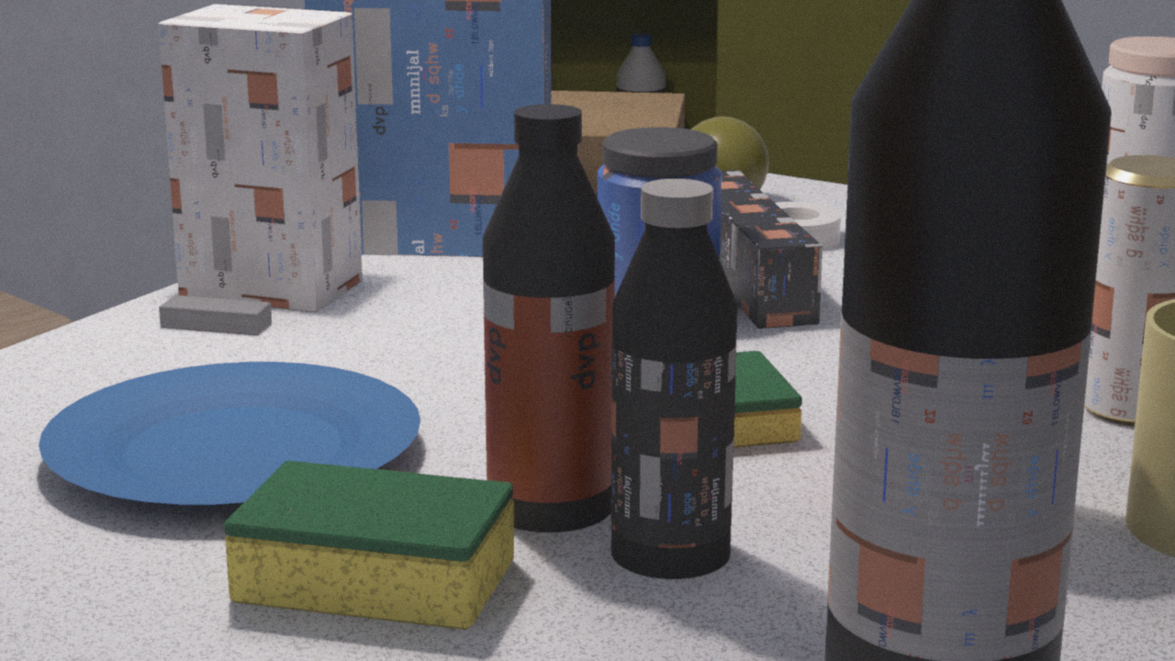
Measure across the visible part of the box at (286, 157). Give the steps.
Actual span ≈ 11.4 cm
Edge pixels: (169, 162), (357, 155)
Span in the image = √((357 − 169)² + (162 − 155)²) = 188 px
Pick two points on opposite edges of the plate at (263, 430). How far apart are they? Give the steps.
Actual span ≈ 18.6 cm
Edge pixels: (38, 446), (419, 419)
Span in the image = √((419 − 38)² + (446 − 419)²) = 382 px
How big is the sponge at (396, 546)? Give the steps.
Actual span ≈ 12.5 cm
Edge pixels: (225, 529), (513, 558)
Span in the image = √((513 − 225)² + (558 − 529)²) = 289 px
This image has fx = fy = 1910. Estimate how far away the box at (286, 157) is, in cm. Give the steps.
Depth = focal length × actual span / span in the image = 1910 × 11.4 / 188 = 115.8 cm
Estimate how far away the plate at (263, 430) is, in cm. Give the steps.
Depth = focal length × actual span / span in the image = 1910 × 18.6 / 382 = 93.0 cm
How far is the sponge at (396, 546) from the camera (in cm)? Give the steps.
Depth = focal length × actual span / span in the image = 1910 × 12.5 / 289 = 82.6 cm
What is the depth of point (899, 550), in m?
0.675
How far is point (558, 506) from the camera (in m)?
0.870
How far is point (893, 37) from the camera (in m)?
0.649
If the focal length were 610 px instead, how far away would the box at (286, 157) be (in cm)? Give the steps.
Depth = focal length × actual span / span in the image = 610 × 11.4 / 188 = 37.0 cm
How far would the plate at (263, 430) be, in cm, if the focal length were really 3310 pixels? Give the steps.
Depth = focal length × actual span / span in the image = 3310 × 18.6 / 382 = 161.2 cm
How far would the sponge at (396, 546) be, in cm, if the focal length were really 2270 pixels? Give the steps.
Depth = focal length × actual span / span in the image = 2270 × 12.5 / 289 = 98.2 cm
